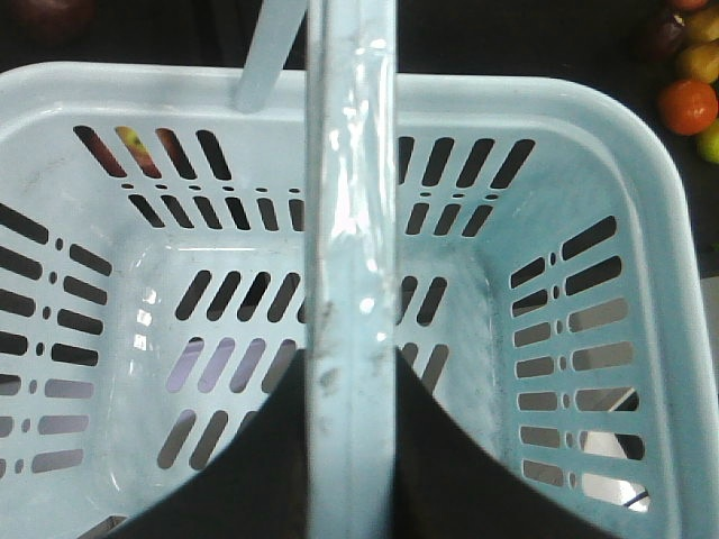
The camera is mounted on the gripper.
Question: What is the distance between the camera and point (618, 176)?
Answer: 20.8 centimeters

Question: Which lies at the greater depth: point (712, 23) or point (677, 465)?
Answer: point (712, 23)

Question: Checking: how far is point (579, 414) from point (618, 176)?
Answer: 10.2 centimeters

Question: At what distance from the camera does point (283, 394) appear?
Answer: 9.0 centimeters

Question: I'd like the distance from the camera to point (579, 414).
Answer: 23.7 centimeters

